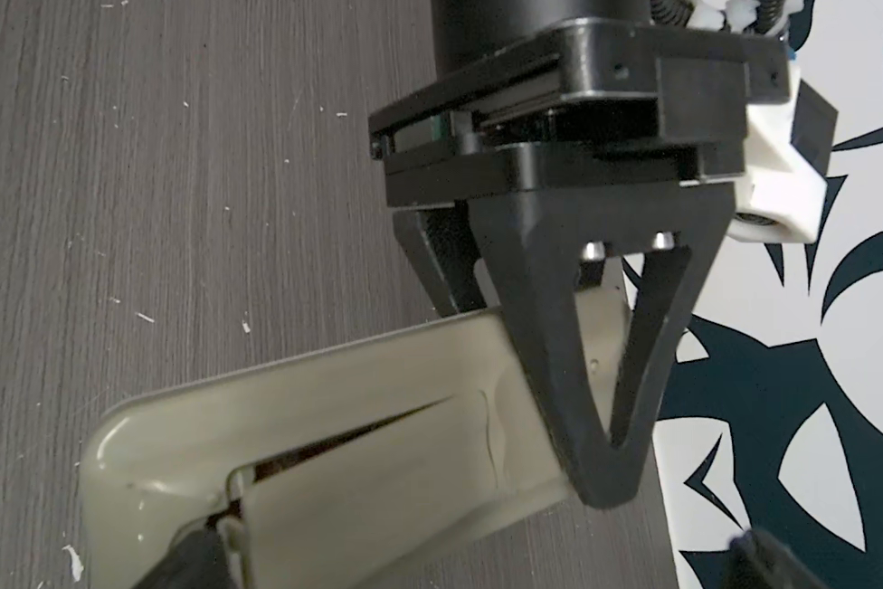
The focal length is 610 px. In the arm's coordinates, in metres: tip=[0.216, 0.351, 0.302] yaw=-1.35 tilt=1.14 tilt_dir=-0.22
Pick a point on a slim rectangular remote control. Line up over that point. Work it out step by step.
Slim rectangular remote control: at (367, 462)
Spot straight below the gripper: (334, 563)
Offset right in the picture: about 0.002 m
Offset up in the picture: about 0.017 m
Picture right, in the arm's axes = (cos(yaw), sin(yaw)) = (cos(-1.35), sin(-1.35)) = (0.219, -0.976)
Picture up, in the arm's axes = (-sin(yaw), cos(yaw)) = (0.976, 0.219)
Move = offset right * picture right + offset up * picture up = 0.002 * (0.219, -0.976) + 0.017 * (0.976, 0.219) = (0.017, 0.002) m
Target = tip + move = (0.216, 0.351) + (0.017, 0.002) = (0.233, 0.353) m
Length of the move = sqrt(0.017^2 + 0.002^2) = 0.017 m
Lined up to begin with (within 0.02 m)? 0.017 < 0.02, so yes
